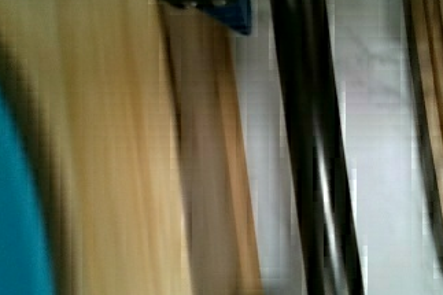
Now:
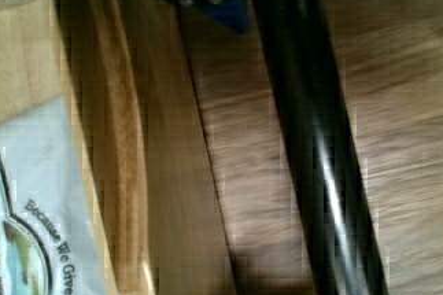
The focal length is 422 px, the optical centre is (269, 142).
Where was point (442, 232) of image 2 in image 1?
out of view
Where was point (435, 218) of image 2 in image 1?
out of view
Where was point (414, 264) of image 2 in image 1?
out of view
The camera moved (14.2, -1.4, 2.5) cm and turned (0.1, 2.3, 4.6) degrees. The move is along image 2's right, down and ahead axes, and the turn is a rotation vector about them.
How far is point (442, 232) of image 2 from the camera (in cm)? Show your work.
Match in image 1: out of view, so can't triangulate
Depth ≈ 19.0 cm
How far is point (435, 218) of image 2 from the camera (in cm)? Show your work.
Match in image 1: out of view, so can't triangulate
Depth ≈ 19.1 cm
